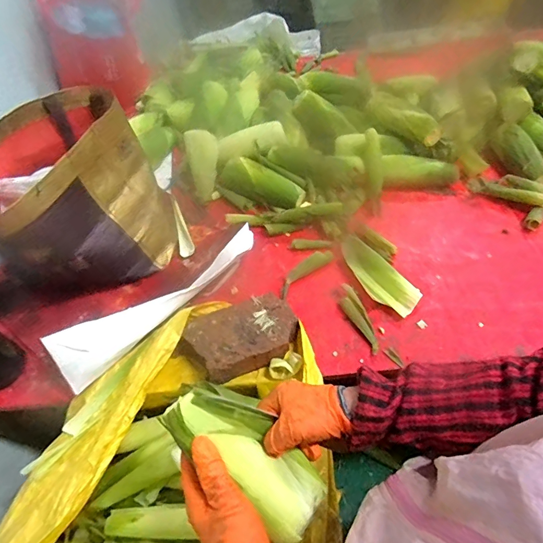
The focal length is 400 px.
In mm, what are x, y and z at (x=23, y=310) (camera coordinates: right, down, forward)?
(-493, 77, 812)

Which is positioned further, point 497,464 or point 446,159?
point 446,159

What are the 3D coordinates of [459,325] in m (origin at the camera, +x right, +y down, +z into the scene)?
(0.323, 0.093, 0.680)

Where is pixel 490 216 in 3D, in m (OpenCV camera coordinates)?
(0.470, -0.117, 0.843)

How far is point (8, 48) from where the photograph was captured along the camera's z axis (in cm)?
100.9

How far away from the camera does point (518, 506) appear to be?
0.728 feet

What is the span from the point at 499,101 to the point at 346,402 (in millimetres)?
853

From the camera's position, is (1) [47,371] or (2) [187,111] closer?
(1) [47,371]

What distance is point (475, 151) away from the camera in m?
0.931

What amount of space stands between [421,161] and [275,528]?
2.508 ft

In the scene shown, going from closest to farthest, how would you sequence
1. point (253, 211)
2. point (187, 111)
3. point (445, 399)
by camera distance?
1. point (445, 399)
2. point (253, 211)
3. point (187, 111)

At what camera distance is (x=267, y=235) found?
2.807 ft

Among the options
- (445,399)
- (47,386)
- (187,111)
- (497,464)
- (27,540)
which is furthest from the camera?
(187,111)

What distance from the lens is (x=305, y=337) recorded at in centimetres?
66.2

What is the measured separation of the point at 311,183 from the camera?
925 mm

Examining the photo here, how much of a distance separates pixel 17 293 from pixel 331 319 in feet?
2.099

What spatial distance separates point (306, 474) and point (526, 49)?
3.370 ft

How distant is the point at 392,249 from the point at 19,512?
751mm

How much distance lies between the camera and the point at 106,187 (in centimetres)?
71.1

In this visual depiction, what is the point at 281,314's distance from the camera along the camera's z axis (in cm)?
67.3

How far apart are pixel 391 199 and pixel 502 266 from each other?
0.265m

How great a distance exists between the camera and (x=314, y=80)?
3.482 feet

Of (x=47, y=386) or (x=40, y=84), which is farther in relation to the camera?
(x=40, y=84)
